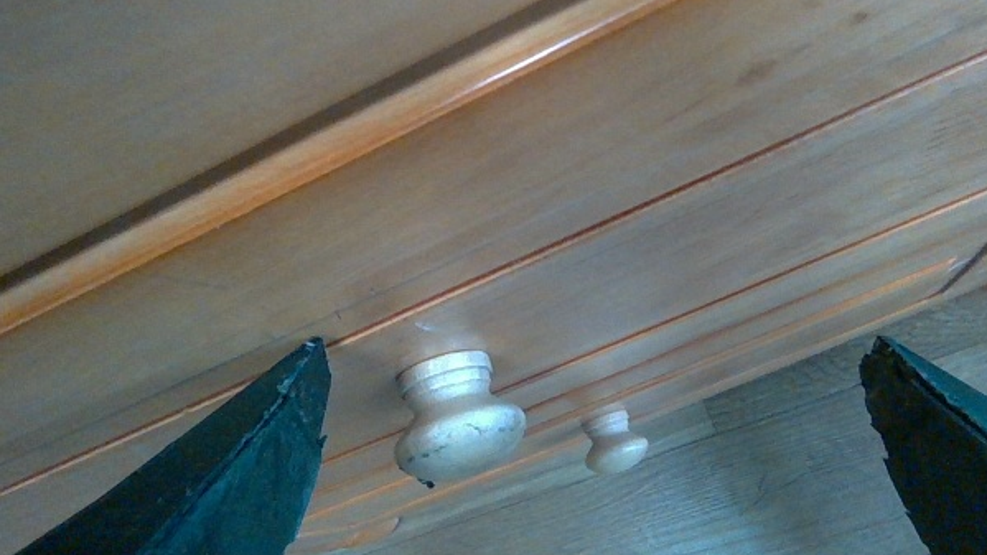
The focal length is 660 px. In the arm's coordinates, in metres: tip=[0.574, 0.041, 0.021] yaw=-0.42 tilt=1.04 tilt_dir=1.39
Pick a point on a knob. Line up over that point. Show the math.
Knob: at (455, 412)
Going straight down, the gripper lands at: (759, 486)
Error right in the image ≈ -0.025 m
Error up in the image ≈ -0.007 m (as if seen from straight overhead; perspective puts the point's pixel above the landing spot)
Image right, in the arm's axes = (cos(yaw), sin(yaw)) = (cos(-0.42), sin(-0.42)) = (0.913, -0.408)
Image up, in the arm's axes = (-sin(yaw), cos(yaw)) = (0.408, 0.913)
Move = error right × image right + error up × image up = -0.025 × (0.913, -0.408) + (-0.007) × (0.408, 0.913) = (-0.026, 0.004) m
Goal = tip + move = (0.574, 0.041) + (-0.026, 0.004) = (0.548, 0.045) m
Distance to move = √((-0.026)² + 0.004²) = 0.026 m
Lined up to begin with (within 0.02 m)? 0.026 ≥ 0.02, so no
